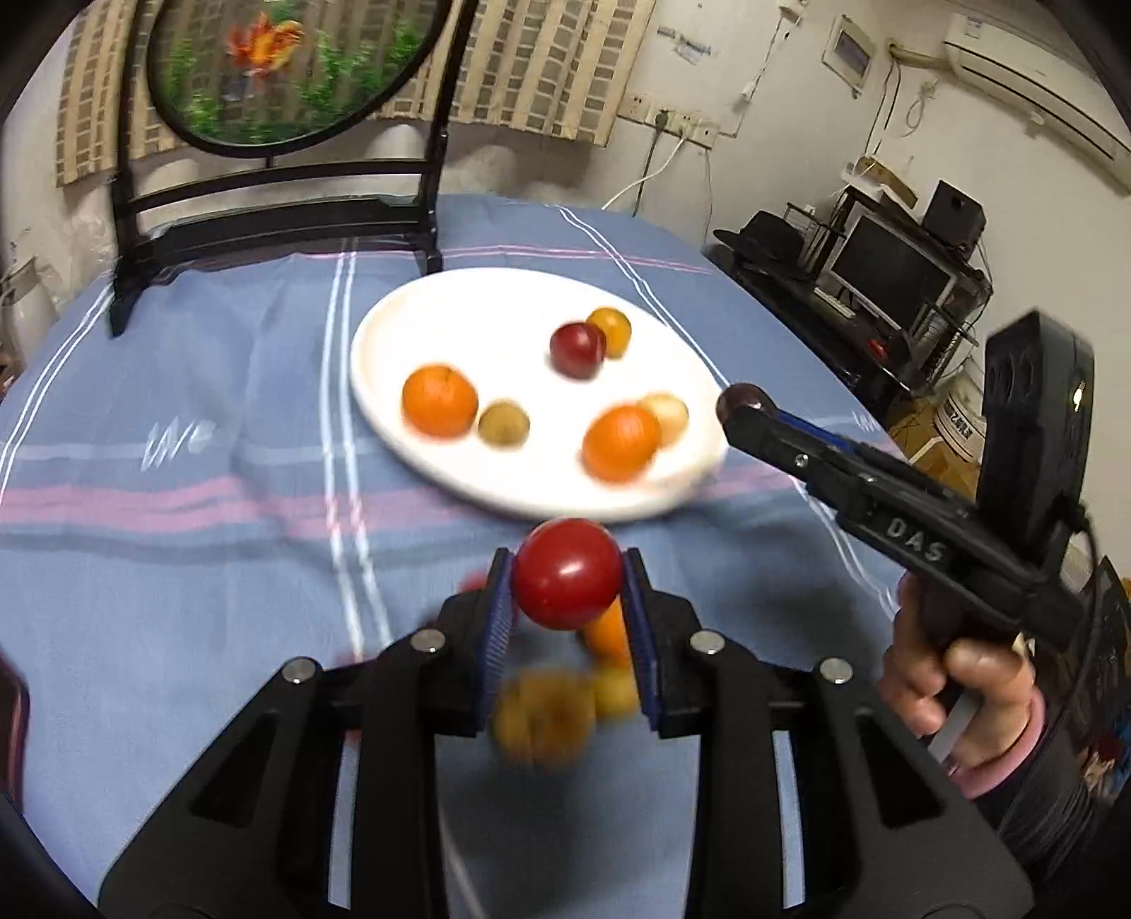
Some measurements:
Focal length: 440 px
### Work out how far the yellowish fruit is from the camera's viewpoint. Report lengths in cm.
13.7 cm.

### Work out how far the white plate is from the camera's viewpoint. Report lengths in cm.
28.1 cm.

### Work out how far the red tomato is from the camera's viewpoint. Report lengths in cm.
10.5 cm.

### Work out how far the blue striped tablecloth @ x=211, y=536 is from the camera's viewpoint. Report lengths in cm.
16.0 cm.

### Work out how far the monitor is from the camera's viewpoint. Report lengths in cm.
106.9 cm.

